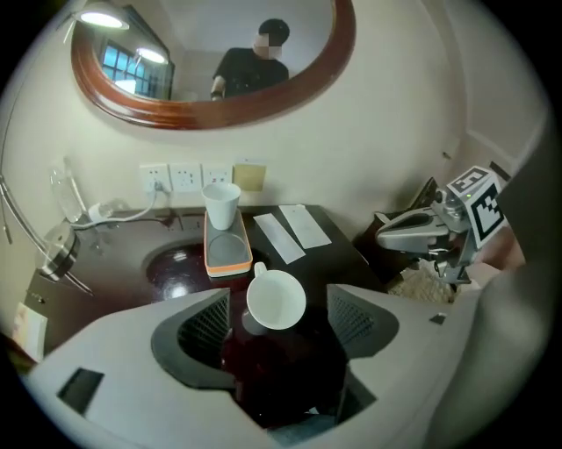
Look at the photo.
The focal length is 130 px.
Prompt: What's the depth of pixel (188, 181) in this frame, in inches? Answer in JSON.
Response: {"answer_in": 13.5}

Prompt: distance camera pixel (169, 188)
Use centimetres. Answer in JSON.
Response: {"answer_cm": 32.9}

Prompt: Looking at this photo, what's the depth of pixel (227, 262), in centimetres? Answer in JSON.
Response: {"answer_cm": 24.9}

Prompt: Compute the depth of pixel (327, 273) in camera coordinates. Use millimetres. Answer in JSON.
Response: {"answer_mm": 332}

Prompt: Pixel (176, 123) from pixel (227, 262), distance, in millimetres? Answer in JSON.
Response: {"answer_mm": 344}

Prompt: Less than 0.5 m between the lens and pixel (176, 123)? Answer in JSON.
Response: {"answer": true}

